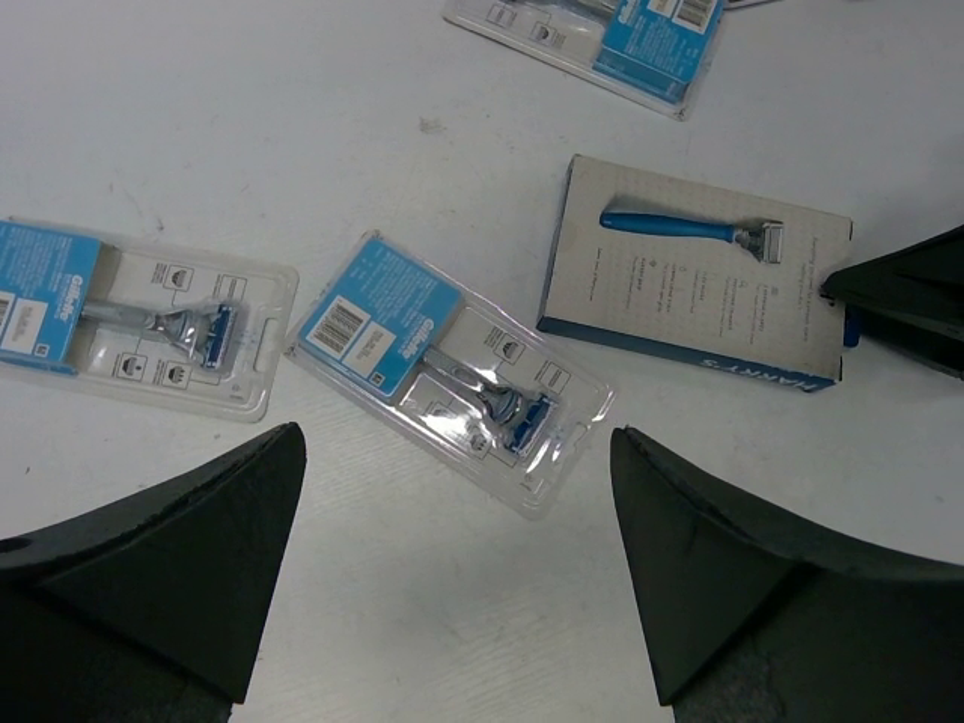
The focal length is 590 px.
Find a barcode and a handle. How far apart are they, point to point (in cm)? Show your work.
Barcode: at (342, 320), depth ~ 36.0 cm
Handle: at (648, 225), depth ~ 37.3 cm
Difference across the image ~ 19.9 cm
Depth difference = 37.3 - 36.0 = 1.3 cm
Total distance = sqrt(difference across the image**2 + depth difference**2) = sqrt(19.9**2 + 1.3**2) = 19.9 cm
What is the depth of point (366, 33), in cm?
42.3
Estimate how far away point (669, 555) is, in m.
0.104
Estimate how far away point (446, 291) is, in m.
0.368
